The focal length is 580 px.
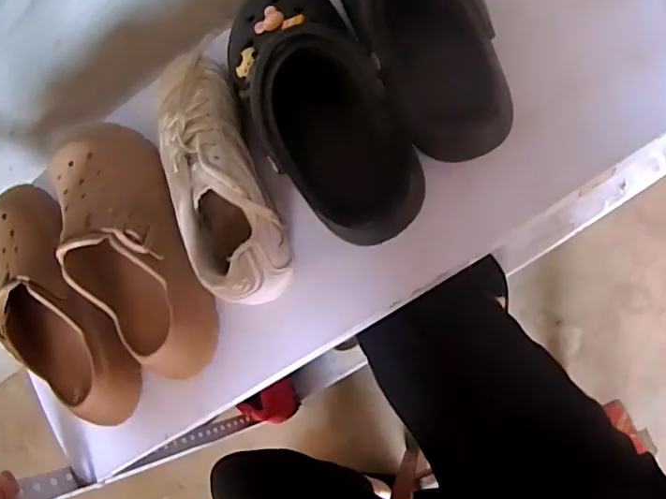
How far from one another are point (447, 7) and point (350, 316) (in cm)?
25.0

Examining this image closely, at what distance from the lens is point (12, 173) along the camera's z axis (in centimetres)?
71.6

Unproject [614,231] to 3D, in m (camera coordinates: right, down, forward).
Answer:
(0.566, -0.034, 1.071)

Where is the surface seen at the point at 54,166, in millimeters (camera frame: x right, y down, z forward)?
(-252, -67, 469)

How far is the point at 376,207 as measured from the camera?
404 mm

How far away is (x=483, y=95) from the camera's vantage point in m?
0.403

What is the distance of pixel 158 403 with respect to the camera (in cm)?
49.0

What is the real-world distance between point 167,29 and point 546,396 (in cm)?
58.0

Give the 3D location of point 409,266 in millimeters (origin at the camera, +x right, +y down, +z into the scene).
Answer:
(60, 13, 451)

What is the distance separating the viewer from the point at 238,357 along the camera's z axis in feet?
1.570

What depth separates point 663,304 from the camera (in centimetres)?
101.0

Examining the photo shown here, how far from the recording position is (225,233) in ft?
1.562

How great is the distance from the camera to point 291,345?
18.55 inches

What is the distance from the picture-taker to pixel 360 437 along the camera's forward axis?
1.201 metres
